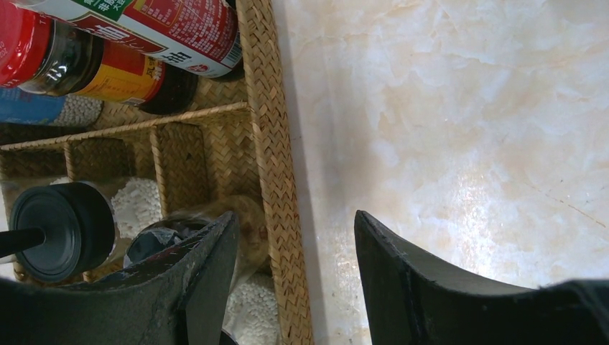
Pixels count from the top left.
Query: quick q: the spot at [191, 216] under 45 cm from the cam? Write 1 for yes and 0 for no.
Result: 1
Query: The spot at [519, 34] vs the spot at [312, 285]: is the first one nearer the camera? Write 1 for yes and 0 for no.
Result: 1
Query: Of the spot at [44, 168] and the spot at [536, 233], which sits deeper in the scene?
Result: the spot at [44, 168]
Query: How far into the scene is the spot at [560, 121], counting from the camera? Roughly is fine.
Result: 21 cm
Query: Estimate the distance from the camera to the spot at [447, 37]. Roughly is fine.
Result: 22 cm
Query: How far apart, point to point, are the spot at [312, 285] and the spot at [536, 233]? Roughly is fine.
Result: 17 cm
